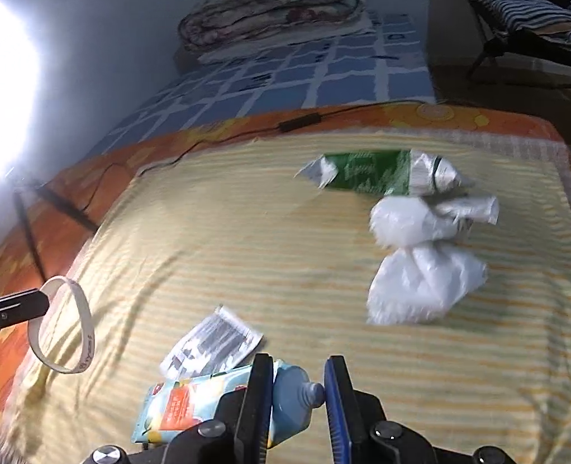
Estimate depth: the green wrapper located at column 369, row 170. Answer in m. Use a full sentence.
=> From where the picture was taken, the green wrapper located at column 369, row 170 is about 0.277 meters away.
Is the spot at column 67, row 273 less than 0.2 meters from the camera? Return a boolean.
=> False
Find the depth of the spot at column 169, row 354. Answer in m. Use a full sentence.
=> Looking through the camera, the spot at column 169, row 354 is about 0.273 meters away.
Depth of the spot at column 375, row 160 from the viewer? Answer in m. Use a full sentence.
=> The spot at column 375, row 160 is at a depth of 0.271 meters.
